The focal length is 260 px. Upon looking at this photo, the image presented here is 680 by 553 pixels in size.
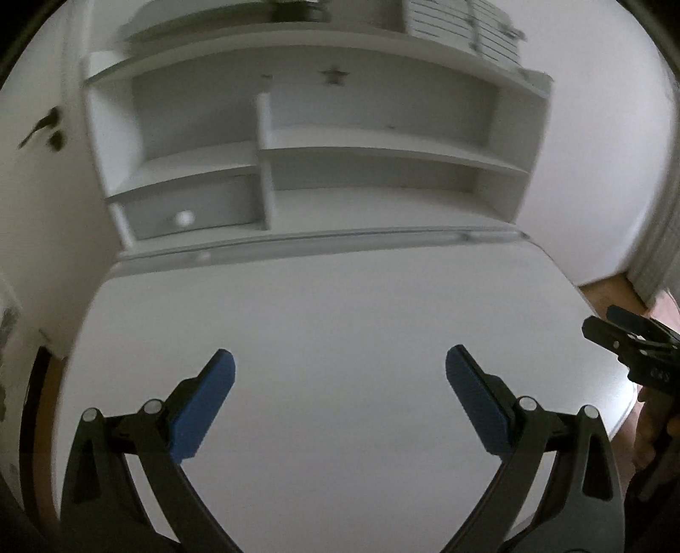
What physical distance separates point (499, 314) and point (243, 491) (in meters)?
0.329

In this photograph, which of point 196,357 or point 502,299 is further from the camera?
point 502,299

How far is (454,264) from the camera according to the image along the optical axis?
1.136ft

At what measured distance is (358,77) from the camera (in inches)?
14.05

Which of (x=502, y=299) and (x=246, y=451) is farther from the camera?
(x=502, y=299)

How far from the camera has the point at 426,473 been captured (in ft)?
0.514

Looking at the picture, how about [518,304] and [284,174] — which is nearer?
[518,304]

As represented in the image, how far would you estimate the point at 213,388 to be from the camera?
0.282 ft

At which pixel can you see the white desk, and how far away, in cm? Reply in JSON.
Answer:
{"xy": [332, 306], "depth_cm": 27.9}

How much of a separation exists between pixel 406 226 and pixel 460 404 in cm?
28.5

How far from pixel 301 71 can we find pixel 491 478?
22.98 inches

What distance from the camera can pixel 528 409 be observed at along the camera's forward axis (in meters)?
0.060

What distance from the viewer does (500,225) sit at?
1.484 ft

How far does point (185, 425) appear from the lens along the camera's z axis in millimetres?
62

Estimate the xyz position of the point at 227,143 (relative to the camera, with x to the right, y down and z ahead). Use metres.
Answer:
(-0.202, -0.240, 0.389)

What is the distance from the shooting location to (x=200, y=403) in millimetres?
75

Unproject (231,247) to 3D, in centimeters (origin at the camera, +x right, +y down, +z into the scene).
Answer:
(-15.4, -4.5, 34.5)

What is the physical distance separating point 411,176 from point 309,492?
555 mm
